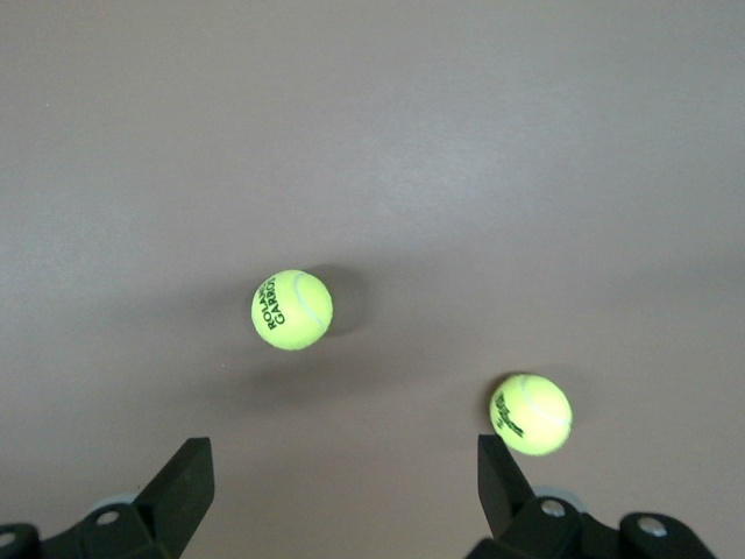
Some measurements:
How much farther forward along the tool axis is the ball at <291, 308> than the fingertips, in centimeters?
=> 19.8
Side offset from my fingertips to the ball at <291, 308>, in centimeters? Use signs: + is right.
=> -5.4
